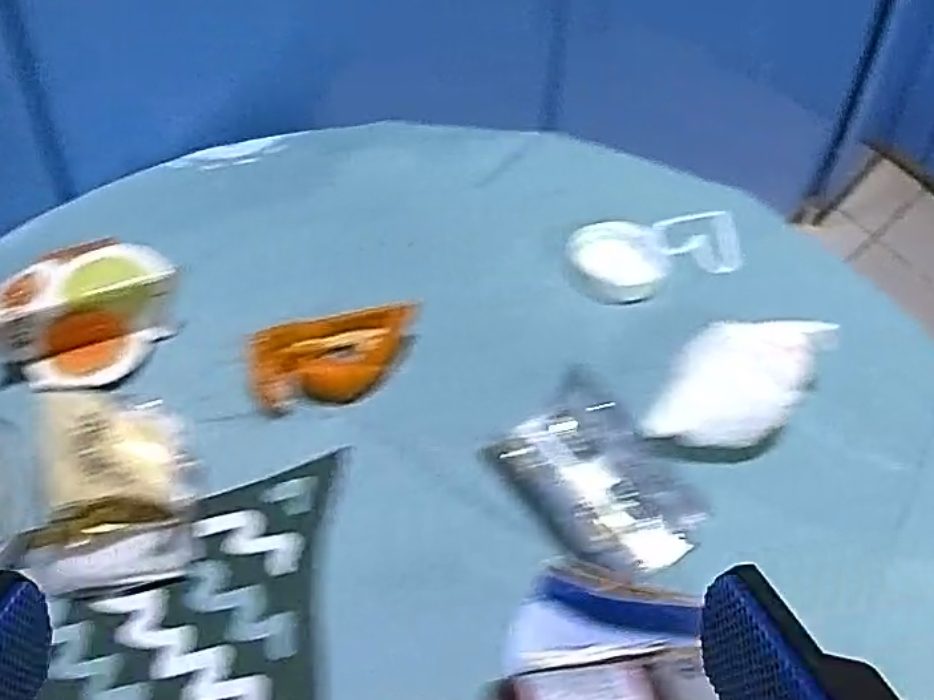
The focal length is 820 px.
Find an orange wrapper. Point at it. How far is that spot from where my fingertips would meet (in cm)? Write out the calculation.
Where the fingertips would meet: pixel (372, 580), depth ≈ 13.1 cm
Orange wrapper: pixel (331, 367), depth ≈ 30.0 cm
Forward = object depth − fingertip depth = 30.0 − 13.1 = 16.9 cm
Right of the fingertips ≈ -1.5 cm
Down from the fingertips ≈ -3.4 cm
Total distance = √(forward² + right² + down²) = √(16.9² + (-1.5)² + (-3.4)²) = 17.3 cm
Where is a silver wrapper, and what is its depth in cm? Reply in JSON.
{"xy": [597, 493], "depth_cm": 27.2}
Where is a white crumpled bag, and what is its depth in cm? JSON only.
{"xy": [736, 380], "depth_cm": 27.7}
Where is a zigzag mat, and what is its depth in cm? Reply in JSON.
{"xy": [191, 692], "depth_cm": 23.4}
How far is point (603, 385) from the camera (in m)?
0.306
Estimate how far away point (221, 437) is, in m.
0.295
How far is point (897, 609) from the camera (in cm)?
23.8
